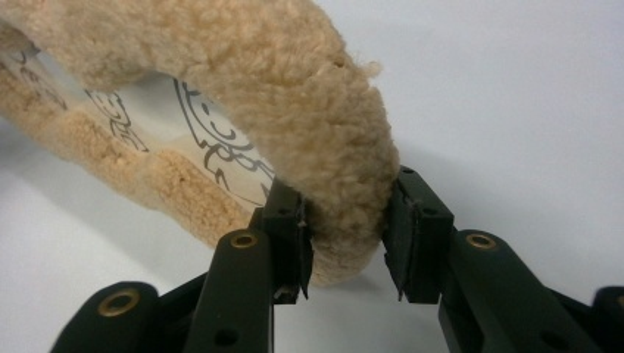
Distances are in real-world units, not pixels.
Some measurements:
Now find how far the spot at <374, 56> is from the spot at <233, 71>.
0.180 m.
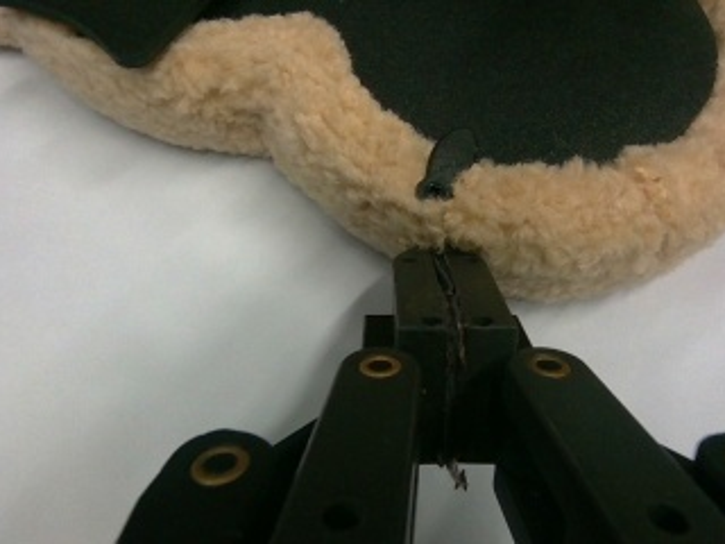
Now find how far the spot at <186, 121> is from the spot at <107, 153>.
0.038 m.
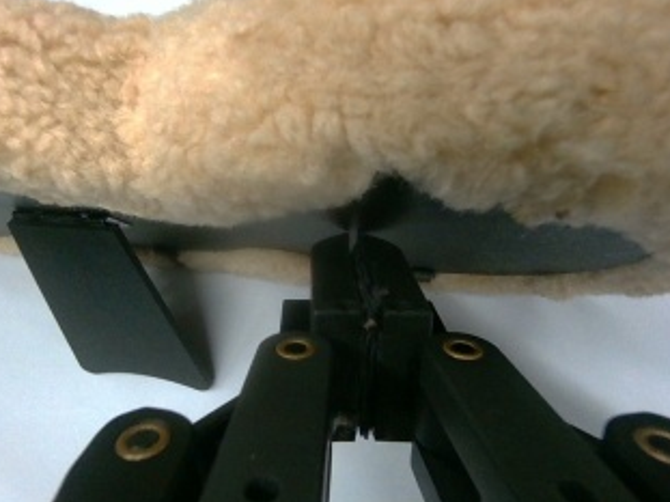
Now find how far the spot at <136, 82> is from the spot at <423, 477>.
0.077 m.
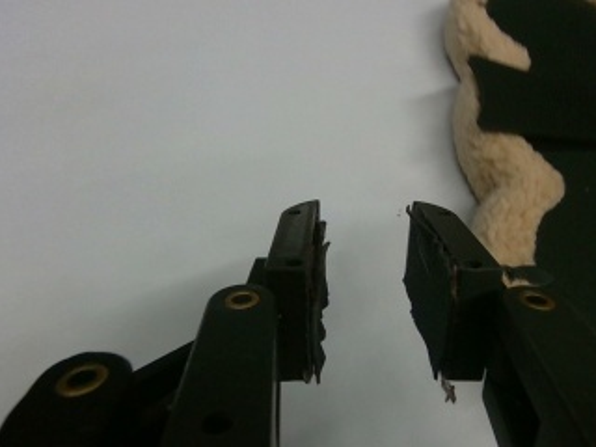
Now find how far the spot at <8, 405> is from the spot at <388, 419>.
0.128 m.
